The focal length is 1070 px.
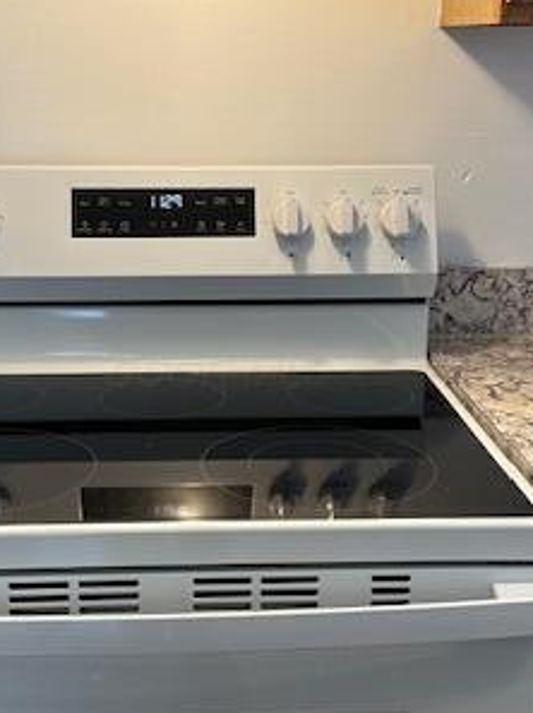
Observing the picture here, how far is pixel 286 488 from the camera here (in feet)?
3.50

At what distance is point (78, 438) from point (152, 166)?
39 cm

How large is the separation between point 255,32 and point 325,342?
44cm

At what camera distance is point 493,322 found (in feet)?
5.23

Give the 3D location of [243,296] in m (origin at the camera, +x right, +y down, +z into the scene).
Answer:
(-0.03, -0.08, 1.39)

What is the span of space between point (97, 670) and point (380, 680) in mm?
264

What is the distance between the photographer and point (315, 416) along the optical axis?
1.28 m

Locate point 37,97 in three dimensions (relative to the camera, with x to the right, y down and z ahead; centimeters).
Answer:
(-32, -36, 146)

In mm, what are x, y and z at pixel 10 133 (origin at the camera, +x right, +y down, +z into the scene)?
(-355, -309, 1469)

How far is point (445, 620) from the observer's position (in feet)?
3.15

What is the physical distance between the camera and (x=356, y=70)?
4.92 feet

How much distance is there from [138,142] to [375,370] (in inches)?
18.1

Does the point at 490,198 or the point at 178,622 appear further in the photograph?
the point at 490,198

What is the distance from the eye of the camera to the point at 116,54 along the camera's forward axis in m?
1.46

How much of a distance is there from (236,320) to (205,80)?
0.35 m

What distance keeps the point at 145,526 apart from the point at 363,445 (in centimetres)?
32

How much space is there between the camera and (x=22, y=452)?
1.16 m

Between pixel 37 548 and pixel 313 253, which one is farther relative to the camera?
pixel 313 253

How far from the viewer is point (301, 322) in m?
1.42

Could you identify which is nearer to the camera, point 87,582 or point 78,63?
point 87,582

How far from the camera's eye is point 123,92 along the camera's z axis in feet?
4.83
